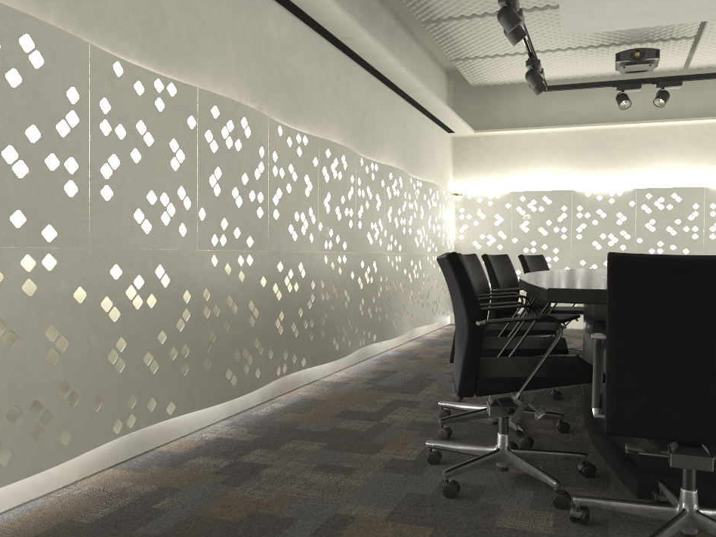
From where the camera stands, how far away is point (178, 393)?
2609mm

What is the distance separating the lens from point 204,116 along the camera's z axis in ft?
8.93

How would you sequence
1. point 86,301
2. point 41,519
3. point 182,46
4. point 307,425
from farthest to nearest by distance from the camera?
point 307,425
point 182,46
point 86,301
point 41,519

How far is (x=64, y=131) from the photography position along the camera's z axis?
2.11 m

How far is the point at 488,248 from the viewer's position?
701 cm

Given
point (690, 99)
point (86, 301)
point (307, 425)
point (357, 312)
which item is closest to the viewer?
point (86, 301)

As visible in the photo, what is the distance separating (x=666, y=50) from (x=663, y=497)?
4794mm

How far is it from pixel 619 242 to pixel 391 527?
17.8ft

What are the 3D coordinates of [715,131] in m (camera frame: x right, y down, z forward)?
(3.41, -1.30, 6.39)

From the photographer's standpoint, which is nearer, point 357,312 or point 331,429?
point 331,429

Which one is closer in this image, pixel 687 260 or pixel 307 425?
pixel 687 260

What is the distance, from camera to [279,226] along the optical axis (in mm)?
3341

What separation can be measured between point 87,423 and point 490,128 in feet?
19.2

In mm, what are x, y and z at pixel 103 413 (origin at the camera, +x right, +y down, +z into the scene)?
(-843, 479, 2215)

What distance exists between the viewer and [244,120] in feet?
10.3

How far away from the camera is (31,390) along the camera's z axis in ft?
6.31

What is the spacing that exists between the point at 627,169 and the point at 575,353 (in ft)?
9.17

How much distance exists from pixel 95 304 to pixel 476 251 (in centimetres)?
532

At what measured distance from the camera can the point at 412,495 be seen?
2077 mm

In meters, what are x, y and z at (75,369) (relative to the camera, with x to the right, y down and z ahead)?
(-0.88, 0.32, 2.09)

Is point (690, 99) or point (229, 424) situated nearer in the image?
point (229, 424)

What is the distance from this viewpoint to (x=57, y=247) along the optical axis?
203 centimetres
